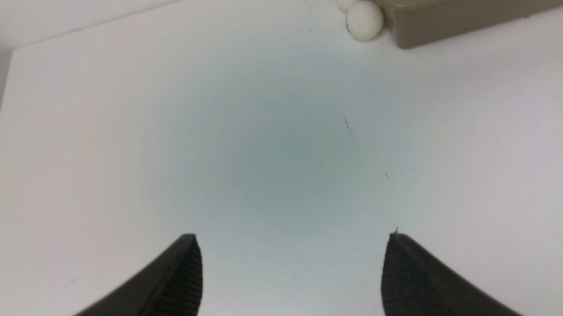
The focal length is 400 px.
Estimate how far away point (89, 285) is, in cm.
35.3
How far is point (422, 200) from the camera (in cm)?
34.3
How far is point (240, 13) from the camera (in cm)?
49.8
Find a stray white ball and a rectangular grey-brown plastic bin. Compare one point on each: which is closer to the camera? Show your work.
Stray white ball: at (364, 18), depth ~ 41.2 cm
Rectangular grey-brown plastic bin: at (423, 21), depth ~ 37.1 cm
Comparison: 37.1 < 41.2
Closer: rectangular grey-brown plastic bin
